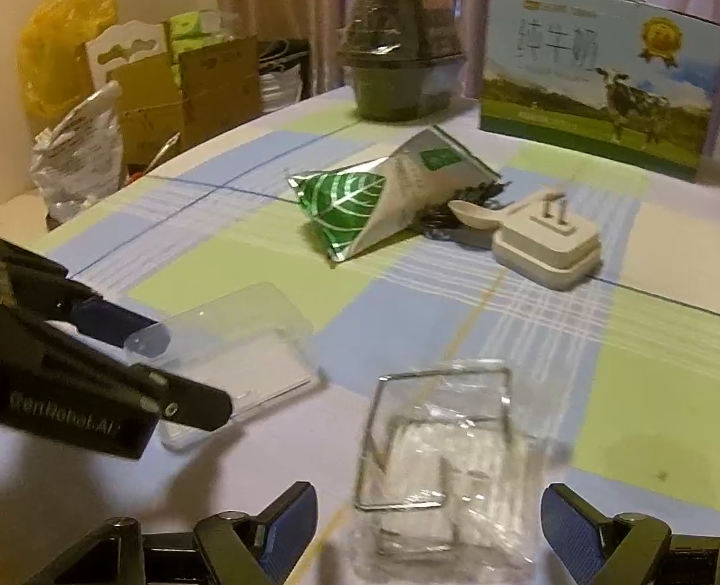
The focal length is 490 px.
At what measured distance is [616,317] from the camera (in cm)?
27.8

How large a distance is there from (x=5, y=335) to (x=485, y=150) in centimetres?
50.6

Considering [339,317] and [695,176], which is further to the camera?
[695,176]

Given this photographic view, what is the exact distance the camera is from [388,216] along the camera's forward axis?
14.04 inches

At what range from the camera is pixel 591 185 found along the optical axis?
1.482 ft

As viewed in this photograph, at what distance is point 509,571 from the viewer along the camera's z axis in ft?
0.497

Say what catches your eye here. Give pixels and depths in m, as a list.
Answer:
- white plug adapter (548, 242): 0.303 m
- milk carton case (598, 87): 0.489 m
- small spoon (477, 212): 0.369 m
- green leaf-print packet (363, 202): 0.349 m

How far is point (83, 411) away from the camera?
0.126 meters

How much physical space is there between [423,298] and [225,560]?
0.238 m

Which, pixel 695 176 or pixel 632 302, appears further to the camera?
pixel 695 176

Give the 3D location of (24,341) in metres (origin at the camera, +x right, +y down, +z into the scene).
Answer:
(-0.093, 0.009, 0.116)

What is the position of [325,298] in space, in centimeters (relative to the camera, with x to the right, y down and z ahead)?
(-2.1, 0.3, 30.2)

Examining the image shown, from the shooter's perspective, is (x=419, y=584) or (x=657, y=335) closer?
(x=419, y=584)

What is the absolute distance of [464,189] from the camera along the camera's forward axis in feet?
1.292

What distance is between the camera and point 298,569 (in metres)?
0.158

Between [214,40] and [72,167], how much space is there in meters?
0.574

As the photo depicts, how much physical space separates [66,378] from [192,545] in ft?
0.227

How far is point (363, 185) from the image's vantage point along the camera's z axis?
13.88 inches
